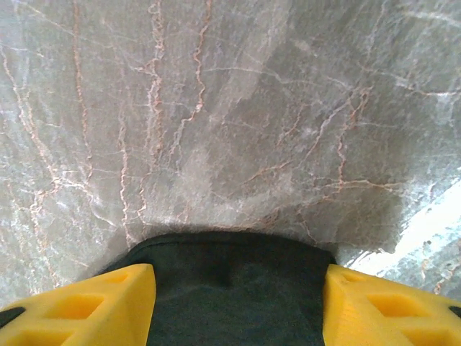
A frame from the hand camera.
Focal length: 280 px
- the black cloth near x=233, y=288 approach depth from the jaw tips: 1.4 cm.
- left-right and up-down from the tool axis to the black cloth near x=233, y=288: Left by 0.1 cm; down by 2.1 cm.
